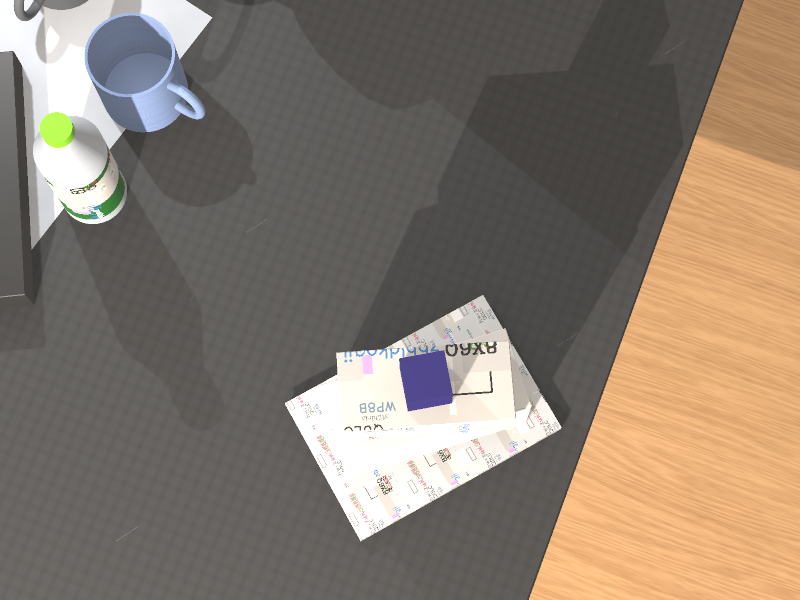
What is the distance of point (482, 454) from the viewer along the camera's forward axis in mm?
1633

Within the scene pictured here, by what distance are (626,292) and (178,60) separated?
19.74 inches

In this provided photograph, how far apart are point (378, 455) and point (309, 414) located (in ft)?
0.380

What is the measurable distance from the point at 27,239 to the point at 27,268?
0.108ft

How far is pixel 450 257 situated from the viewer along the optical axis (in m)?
1.694

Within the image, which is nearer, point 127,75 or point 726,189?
point 127,75

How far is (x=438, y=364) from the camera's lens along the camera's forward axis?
1473 millimetres

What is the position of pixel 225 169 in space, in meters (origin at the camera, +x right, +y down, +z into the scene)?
(-0.178, -0.133, 1.721)

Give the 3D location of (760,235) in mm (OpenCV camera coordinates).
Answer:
(523, -94, 2449)

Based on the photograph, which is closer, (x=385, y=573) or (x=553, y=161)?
(x=385, y=573)

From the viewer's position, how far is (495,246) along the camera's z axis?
1.697 meters

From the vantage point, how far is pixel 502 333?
1570 mm

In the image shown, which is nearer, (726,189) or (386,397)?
(386,397)

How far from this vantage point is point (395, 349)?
1518 mm

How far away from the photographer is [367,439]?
5.070 ft

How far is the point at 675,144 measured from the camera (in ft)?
5.650

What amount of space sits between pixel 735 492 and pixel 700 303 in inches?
10.82

